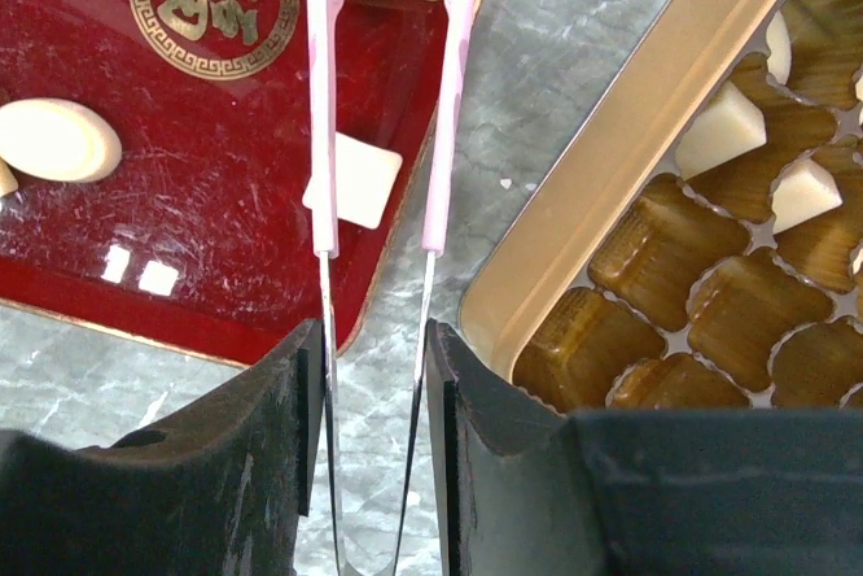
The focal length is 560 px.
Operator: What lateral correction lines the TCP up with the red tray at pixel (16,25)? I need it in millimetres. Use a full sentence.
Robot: The side-to-side move that centers the gripper on the red tray is 119 mm left.
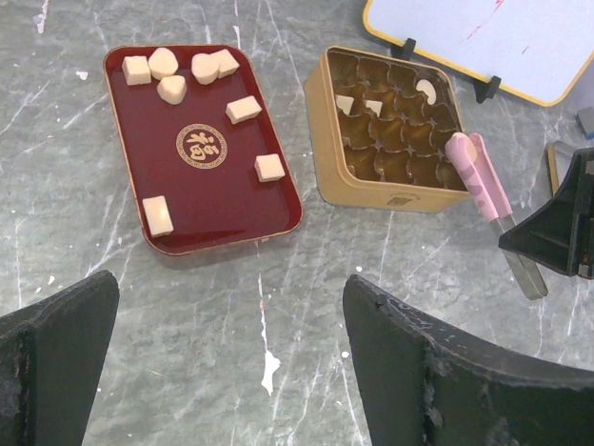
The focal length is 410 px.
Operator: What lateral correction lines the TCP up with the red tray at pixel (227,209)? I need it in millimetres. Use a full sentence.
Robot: The side-to-side move that centers the gripper on the red tray is 14 mm left.
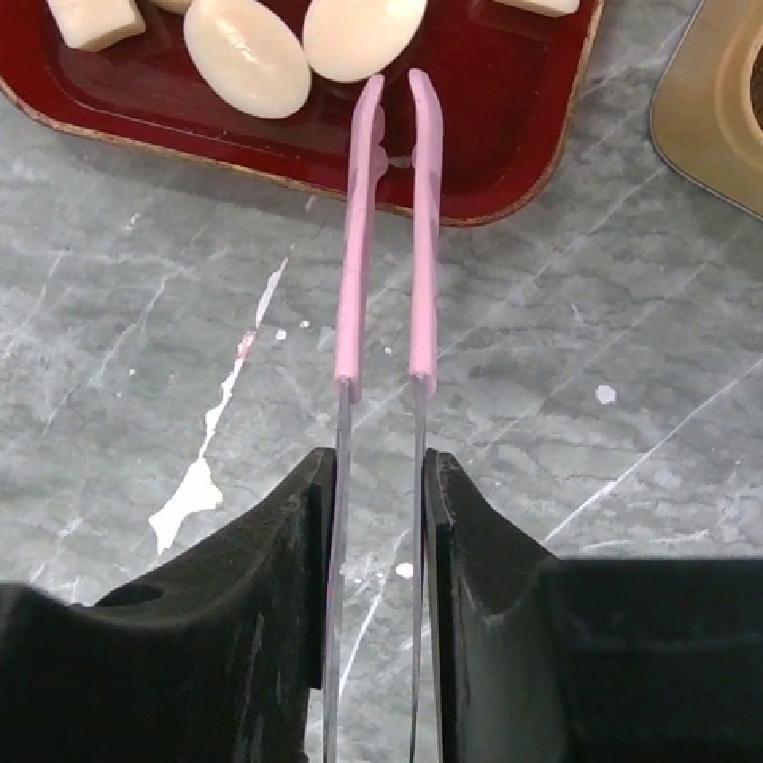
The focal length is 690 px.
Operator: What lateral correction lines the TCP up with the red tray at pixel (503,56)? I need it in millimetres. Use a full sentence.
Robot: The side-to-side move that centers the gripper on the red tray is 33 mm right.
